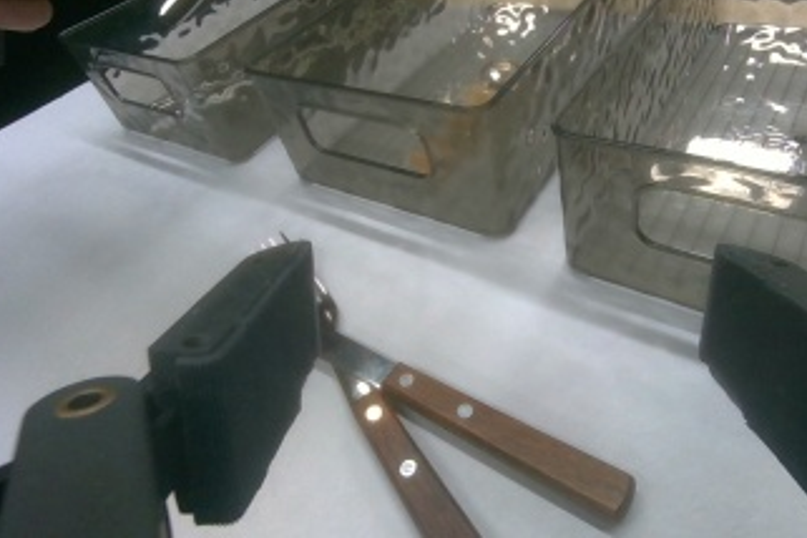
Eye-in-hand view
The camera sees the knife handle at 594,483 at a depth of 17.3 cm.
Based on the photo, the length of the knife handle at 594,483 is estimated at 9.4 cm.
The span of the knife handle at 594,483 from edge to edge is 1.4 cm.
